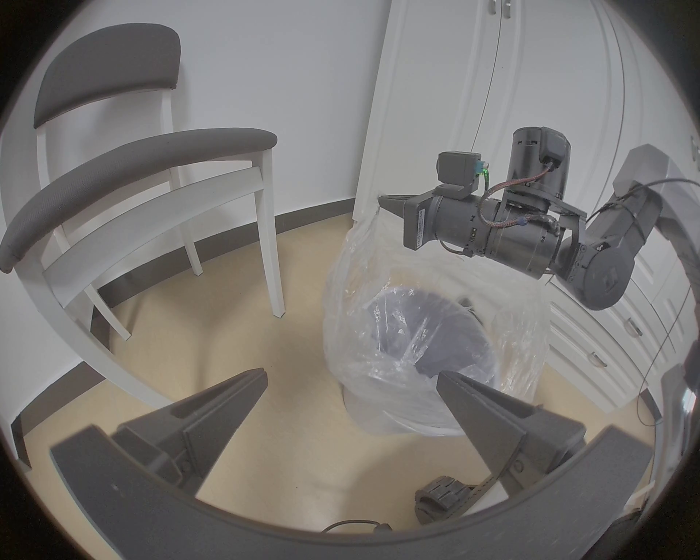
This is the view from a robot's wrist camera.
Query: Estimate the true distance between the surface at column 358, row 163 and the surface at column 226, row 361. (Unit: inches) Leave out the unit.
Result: 43.0
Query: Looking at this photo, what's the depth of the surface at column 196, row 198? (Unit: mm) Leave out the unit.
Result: 177
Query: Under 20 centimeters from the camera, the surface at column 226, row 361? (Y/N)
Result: N
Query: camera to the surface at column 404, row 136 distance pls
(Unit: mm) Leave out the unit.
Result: 544
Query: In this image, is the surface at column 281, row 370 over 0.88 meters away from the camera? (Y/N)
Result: N
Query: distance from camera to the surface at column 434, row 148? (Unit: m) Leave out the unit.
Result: 0.504
